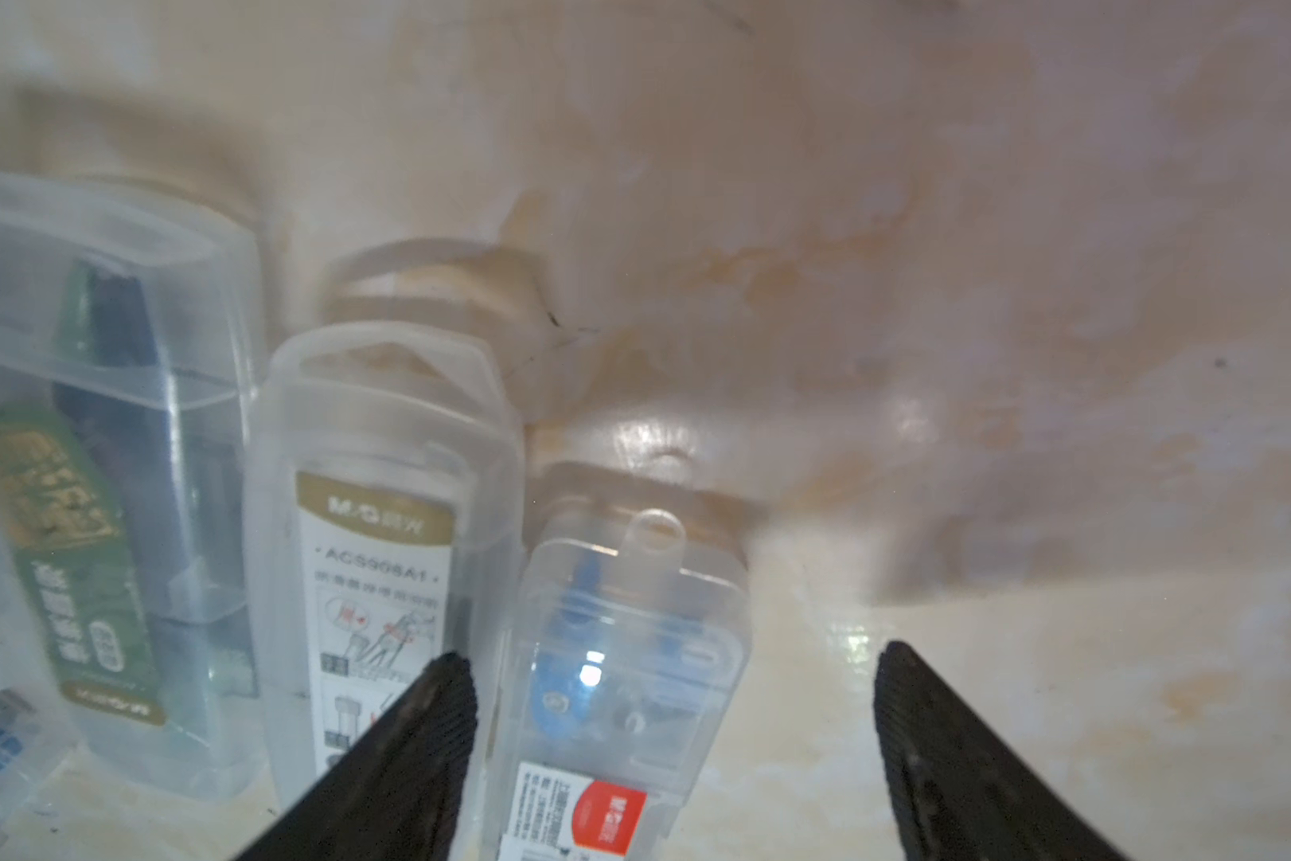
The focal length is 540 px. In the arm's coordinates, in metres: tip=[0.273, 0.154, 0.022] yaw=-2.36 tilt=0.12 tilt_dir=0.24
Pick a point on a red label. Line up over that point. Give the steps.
Red label: pixel (610, 806)
Spot straight below the gripper: (677, 680)
Gap right in the image ≈ -0.013 m
Gap up in the image ≈ -0.033 m
Image right, in the arm's axes = (cos(yaw), sin(yaw)) = (cos(-2.36), sin(-2.36)) = (-0.710, -0.704)
Image up, in the arm's axes = (-sin(yaw), cos(yaw)) = (0.704, -0.710)
Move = gap right * image right + gap up * image up = -0.013 * (-0.710, -0.704) + (-0.033) * (0.704, -0.710) = (-0.014, 0.033) m
Target = tip + move = (0.273, 0.154) + (-0.014, 0.033) = (0.259, 0.187) m
Distance to move = sqrt((-0.014)^2 + 0.033^2) = 0.036 m
Lined up before the move (within 0.02 m)? 0.036 >= 0.02, so no
